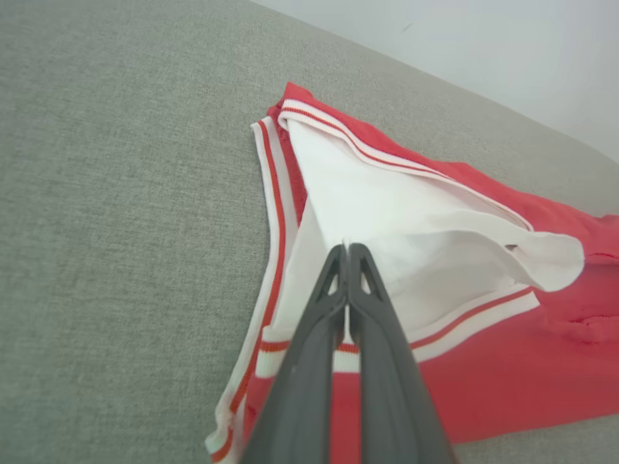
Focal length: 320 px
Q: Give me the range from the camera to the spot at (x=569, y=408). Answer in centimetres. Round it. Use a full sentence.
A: From the viewpoint of this photo, the spot at (x=569, y=408) is 16 centimetres away.
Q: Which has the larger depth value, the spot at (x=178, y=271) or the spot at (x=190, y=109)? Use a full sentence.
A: Between the spot at (x=178, y=271) and the spot at (x=190, y=109), the greater distance from the camera belongs to the spot at (x=190, y=109).
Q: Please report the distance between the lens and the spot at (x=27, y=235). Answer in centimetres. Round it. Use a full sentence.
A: Relative to the camera, the spot at (x=27, y=235) sits at a depth of 13 centimetres.
